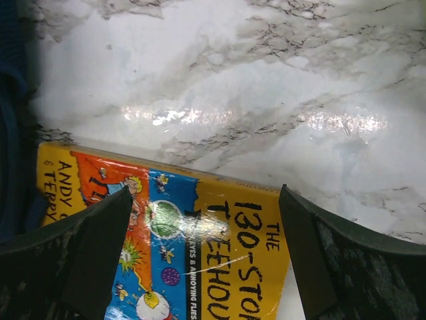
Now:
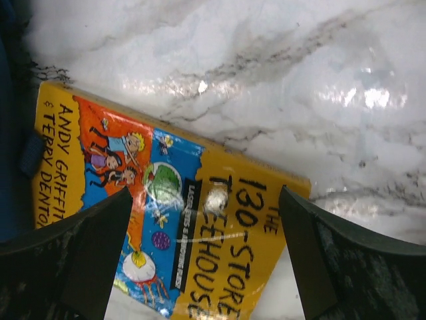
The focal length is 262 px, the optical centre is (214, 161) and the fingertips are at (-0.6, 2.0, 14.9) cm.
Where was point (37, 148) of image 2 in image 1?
[41, 208]
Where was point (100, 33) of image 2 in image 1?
[104, 102]
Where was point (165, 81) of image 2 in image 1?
[163, 146]
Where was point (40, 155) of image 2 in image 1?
[44, 212]
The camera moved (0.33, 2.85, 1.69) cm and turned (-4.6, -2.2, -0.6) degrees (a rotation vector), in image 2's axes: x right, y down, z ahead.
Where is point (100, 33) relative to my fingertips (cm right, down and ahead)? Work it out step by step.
In image 1: (104, 102)
Lens distortion: small
Corrected for the turn = (104, 102) rotated by (4.6, 2.2, 0.6) degrees = (114, 79)
Shift in y = 79 − 33 = 46 px
Pixels from centre = 79 − 161 = -82 px
Depth = (focal length × move down − pixels from centre × move ahead) ÷ shift = (262 × 2.85 − (-82) × 1.69) ÷ 46 = (746.7 − (-138.58)) ÷ 46 = 885.28 ÷ 46 = 19.2 cm
Right of the camera ≈ -8.5 cm
Down from the camera ≈ -9.6 cm
From the fingertips = (right, down, depth) − fingertips = (-8.5, -9.6, 19.2) − (-0.6, 2.0, 14.9) = (-7.9, -11.6, 4.3) cm
Would closing now pinch that exact spot? no
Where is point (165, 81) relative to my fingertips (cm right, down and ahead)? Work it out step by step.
In image 1: (163, 146)
Lens distortion: small
Corrected for the turn = (163, 146) rotated by (4.6, 2.2, 0.6) degrees = (173, 124)
Shift in y = 124 − 81 = 43 px
Pixels from centre = 124 − 161 = -37 px
Depth = (focal length × move down − pixels from centre × move ahead) ÷ shift = (262 × 2.85 − (-37) × 1.69) ÷ 43 = (746.7 − (-62.53)) ÷ 43 = 809.23 ÷ 43 = 18.8 cm
Right of the camera = (x − centre x) × depth ÷ focal length = (165 − 214) × 18.8 ÷ 262 = -3.5 cm
Down from the camera = (y − centre y) × depth ÷ focal length = (81 − 161) × 18.8 ÷ 262 = -5.7 cm
From the fingertips = (right, down, depth) − fingertips = (-3.5, -5.7, 18.8) − (-0.6, 2.0, 14.9) = (-2.9, -7.7, 3.9) cm
Would closing now pinch that exact spot? no
